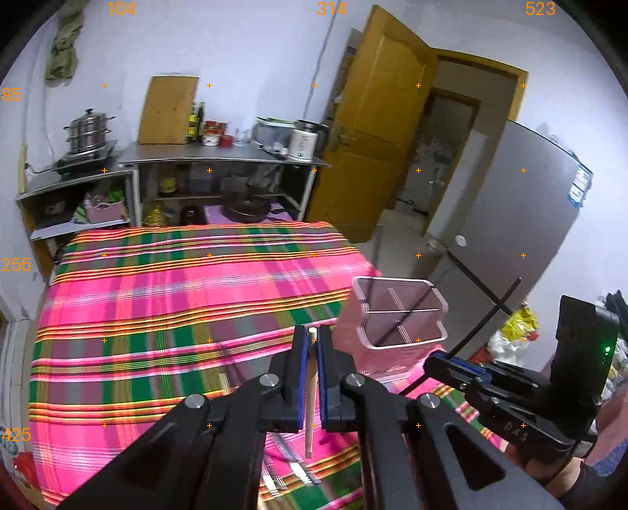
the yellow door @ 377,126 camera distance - 4.8 ft
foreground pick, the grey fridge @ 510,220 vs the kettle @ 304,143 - the grey fridge
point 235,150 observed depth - 4.0 ft
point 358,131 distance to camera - 4.7 ft
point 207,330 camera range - 1.1 ft
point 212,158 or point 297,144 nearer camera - point 212,158
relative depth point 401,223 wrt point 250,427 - 9.9 ft
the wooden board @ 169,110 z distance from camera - 3.3 ft
